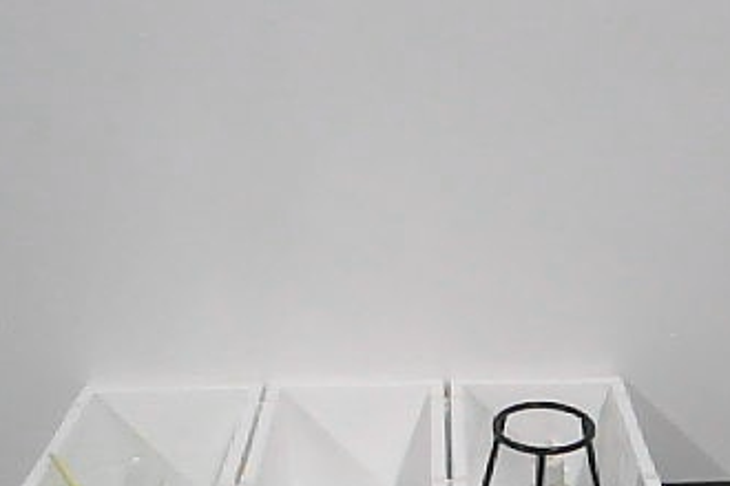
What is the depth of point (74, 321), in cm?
92.6
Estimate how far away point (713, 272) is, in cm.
93.0
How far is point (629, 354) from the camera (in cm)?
96.1
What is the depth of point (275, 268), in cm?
91.5
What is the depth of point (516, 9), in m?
0.835
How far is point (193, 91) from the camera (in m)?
0.852
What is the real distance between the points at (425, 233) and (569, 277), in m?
0.128
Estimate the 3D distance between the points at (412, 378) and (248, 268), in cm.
17.0
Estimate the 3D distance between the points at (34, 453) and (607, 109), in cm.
58.8
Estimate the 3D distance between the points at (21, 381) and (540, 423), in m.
0.457
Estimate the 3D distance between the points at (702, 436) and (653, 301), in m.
0.139
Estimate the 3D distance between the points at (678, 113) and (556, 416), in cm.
27.8
